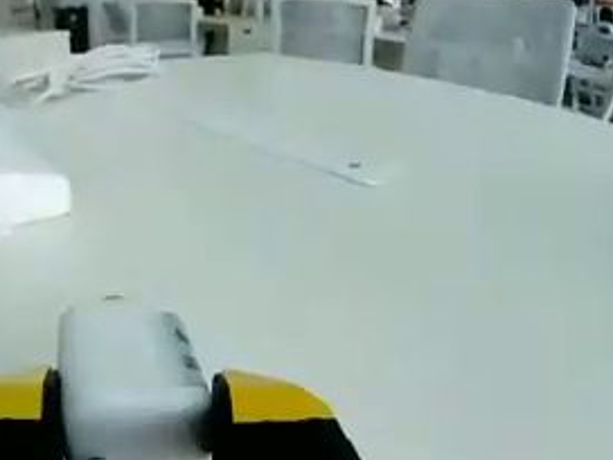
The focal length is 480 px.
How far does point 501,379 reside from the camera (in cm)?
17.8

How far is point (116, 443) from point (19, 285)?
134mm

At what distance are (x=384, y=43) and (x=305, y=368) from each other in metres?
2.529

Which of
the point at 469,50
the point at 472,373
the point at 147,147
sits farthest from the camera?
the point at 469,50

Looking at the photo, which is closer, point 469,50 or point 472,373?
point 472,373

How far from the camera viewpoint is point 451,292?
0.234 metres

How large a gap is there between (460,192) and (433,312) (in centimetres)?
16.2

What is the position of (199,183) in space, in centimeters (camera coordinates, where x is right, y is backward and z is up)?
(-7.5, -32.5, 3.2)

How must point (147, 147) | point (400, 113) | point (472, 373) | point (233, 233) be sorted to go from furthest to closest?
1. point (400, 113)
2. point (147, 147)
3. point (233, 233)
4. point (472, 373)

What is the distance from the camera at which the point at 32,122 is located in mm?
443

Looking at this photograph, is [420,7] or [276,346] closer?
[276,346]

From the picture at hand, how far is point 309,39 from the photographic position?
190.5cm

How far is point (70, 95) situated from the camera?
0.570 meters

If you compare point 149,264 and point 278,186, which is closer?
point 149,264

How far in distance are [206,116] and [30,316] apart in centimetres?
37.7

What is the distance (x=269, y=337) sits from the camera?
0.189 m

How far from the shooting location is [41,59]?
1.918 metres

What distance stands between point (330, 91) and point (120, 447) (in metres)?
0.652

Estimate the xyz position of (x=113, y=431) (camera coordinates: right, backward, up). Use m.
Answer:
(-0.038, -0.090, -0.045)

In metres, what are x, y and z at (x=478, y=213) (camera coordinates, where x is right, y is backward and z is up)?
(0.125, -0.324, 0.008)

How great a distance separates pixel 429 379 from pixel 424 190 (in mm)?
199

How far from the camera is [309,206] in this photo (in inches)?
12.18

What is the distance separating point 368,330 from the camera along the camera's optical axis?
0.201 m
